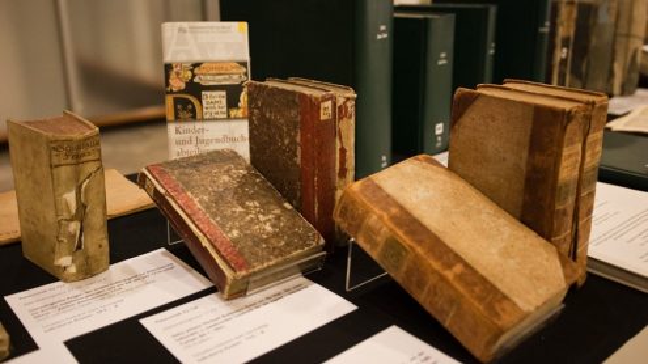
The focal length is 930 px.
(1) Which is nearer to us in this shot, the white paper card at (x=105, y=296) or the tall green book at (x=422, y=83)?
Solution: the white paper card
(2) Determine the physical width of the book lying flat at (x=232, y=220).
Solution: approx. 9.2 cm
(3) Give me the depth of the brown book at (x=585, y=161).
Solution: approx. 74.5 cm
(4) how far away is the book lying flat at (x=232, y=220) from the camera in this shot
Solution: approx. 78.6 cm
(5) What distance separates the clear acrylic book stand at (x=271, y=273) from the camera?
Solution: approx. 76.5 cm
